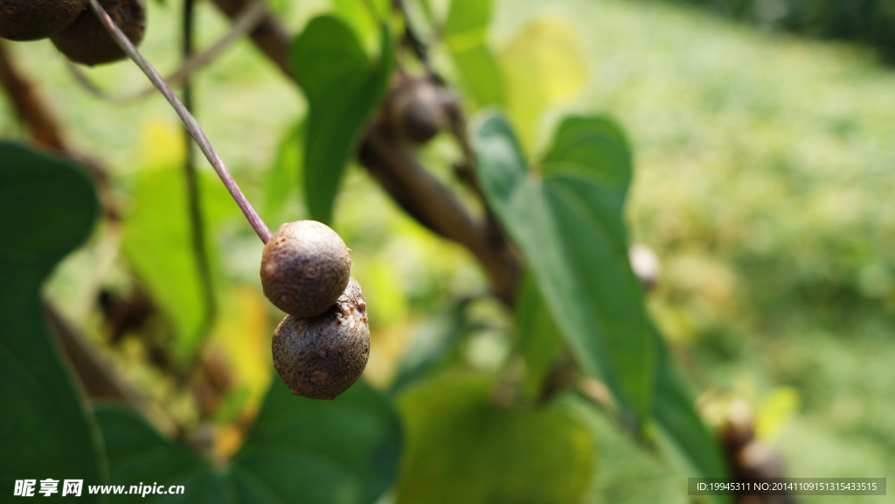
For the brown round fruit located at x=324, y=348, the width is 15 millimeters.
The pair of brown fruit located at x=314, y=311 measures 14 millimeters across.
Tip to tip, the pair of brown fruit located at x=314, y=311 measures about 29 millimeters.
